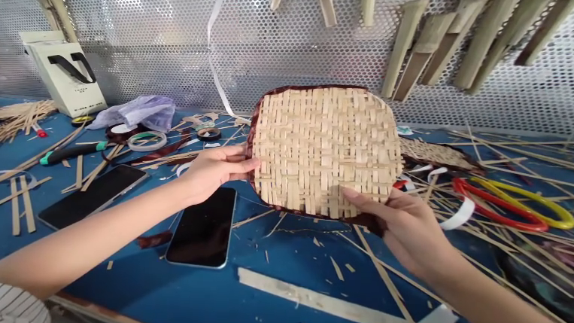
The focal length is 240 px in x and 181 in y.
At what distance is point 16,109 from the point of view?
58.5 centimetres

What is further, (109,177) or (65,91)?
(65,91)

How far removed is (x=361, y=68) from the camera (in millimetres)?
584

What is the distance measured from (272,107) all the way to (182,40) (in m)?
0.463

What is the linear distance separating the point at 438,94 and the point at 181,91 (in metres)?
0.692

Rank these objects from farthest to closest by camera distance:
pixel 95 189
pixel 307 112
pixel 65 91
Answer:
pixel 65 91 → pixel 95 189 → pixel 307 112

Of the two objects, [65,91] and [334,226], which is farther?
[65,91]

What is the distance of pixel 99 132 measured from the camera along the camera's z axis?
54.1cm

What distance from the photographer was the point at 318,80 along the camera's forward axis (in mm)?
609

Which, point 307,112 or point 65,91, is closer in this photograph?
point 307,112

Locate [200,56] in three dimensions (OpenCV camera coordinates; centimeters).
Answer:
(-22.9, -38.4, 56.9)

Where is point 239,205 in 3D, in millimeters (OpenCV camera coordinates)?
(-75, 90, 393)

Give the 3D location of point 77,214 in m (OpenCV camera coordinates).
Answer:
(-0.318, 0.115, 0.326)

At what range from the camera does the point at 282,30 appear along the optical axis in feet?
1.700

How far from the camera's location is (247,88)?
633mm

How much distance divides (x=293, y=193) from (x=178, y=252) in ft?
0.668

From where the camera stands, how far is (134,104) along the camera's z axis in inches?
20.91

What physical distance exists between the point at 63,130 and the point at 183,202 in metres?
0.597

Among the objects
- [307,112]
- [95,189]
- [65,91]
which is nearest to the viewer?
[307,112]

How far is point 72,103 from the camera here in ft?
1.828

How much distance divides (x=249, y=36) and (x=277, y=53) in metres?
0.091

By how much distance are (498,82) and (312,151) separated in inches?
21.37

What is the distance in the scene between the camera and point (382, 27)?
519mm
